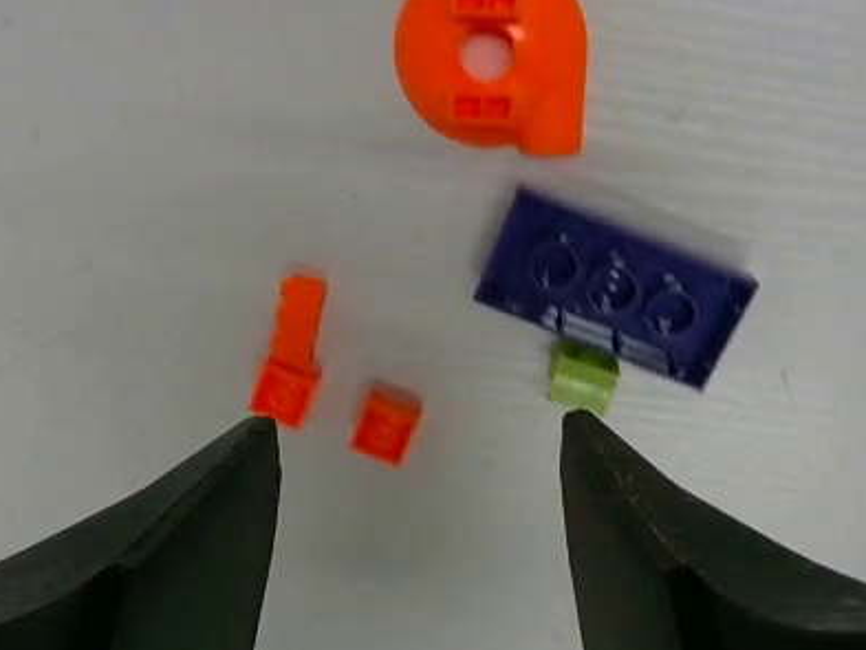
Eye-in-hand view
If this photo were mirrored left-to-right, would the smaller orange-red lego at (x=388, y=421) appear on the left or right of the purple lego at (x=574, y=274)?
right

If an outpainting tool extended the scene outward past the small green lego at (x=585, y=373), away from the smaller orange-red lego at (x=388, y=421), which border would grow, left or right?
right

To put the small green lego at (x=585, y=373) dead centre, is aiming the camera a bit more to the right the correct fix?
yes

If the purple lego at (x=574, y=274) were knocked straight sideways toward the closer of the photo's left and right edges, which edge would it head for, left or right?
right

